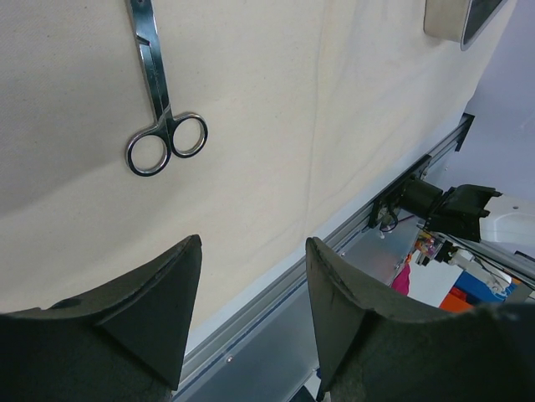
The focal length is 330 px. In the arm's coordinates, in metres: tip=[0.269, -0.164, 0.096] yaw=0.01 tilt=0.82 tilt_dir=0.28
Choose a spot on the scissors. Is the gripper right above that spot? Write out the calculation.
Scissors: pixel (165, 125)
Where the gripper would land: (160, 172)
Offset right in the image ≈ 0.008 m
Offset up in the image ≈ 0.027 m
Image right, in the arm's axes = (cos(yaw), sin(yaw)) = (cos(0.01), sin(0.01)) = (1.000, 0.010)
Image up, in the arm's axes = (-sin(yaw), cos(yaw)) = (-0.010, 1.000)
Move = offset right × image right + offset up × image up = 0.008 × (1.000, 0.010) + 0.027 × (-0.010, 1.000) = (0.008, 0.027) m
Target = tip + move = (0.269, -0.164) + (0.008, 0.027) = (0.277, -0.137) m
Distance to move = √(0.008² + 0.027²) = 0.028 m
Lined up (within 0.02 m)? 0.028 ≥ 0.02, so no
